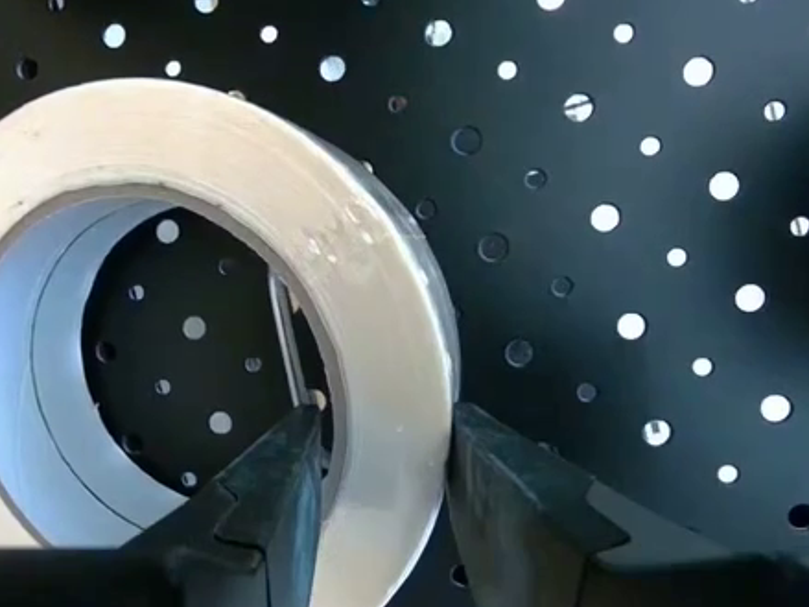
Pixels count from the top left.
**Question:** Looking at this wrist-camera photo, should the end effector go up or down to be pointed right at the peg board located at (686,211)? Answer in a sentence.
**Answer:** In the wrist camera image, pointing straight at the peg board located at (686,211) requires the gripper to move up.

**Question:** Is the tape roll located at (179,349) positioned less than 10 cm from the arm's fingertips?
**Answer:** Yes.

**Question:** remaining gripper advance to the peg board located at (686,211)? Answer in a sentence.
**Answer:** The forward offset of the peg board located at (686,211) from the gripper's fingertips along the gripper's axis is 3.5 cm.

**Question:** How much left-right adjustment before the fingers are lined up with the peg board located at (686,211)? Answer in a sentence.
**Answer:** To be in line with the peg board located at (686,211), the fingertips should slide 7.0 cm to the right.

